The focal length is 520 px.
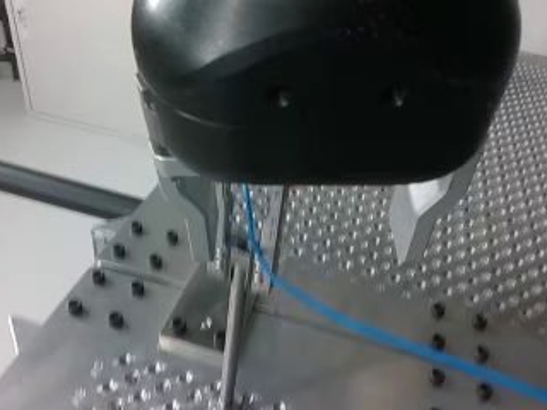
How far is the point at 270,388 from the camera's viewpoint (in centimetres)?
32.0

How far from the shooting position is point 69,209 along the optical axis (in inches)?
19.72

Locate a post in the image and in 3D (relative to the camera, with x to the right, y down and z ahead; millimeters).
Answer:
[231,342], at (-22, 71, 267)

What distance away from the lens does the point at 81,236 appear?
142.4cm

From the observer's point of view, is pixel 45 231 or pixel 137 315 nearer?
pixel 137 315

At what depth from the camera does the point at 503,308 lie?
1.313 feet

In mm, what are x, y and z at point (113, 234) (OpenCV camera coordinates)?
(-135, 25, 438)

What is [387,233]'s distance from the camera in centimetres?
45.8

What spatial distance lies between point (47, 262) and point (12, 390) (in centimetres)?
112.8

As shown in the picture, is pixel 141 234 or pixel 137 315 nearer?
pixel 137 315

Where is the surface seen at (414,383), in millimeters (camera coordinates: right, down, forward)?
(91, 116, 336)

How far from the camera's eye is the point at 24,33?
1681 millimetres

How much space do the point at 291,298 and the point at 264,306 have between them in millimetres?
23

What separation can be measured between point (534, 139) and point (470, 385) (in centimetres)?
40.1

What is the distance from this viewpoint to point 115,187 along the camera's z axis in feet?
5.246

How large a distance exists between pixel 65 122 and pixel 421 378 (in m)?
1.767

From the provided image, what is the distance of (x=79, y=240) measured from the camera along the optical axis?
1411 mm

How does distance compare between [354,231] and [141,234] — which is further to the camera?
[354,231]
